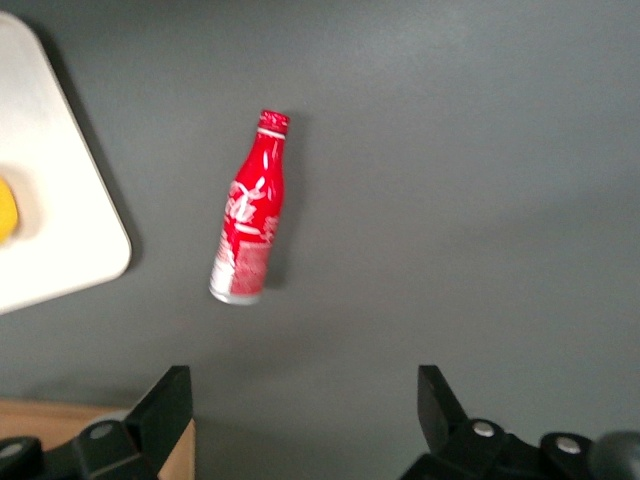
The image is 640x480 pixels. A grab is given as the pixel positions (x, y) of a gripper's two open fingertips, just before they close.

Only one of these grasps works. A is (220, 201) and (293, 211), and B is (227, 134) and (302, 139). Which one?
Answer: A

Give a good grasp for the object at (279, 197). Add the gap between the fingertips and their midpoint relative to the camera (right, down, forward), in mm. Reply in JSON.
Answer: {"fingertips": [[220, 199], [291, 217]], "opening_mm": 71, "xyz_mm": [-68, -32, 383]}

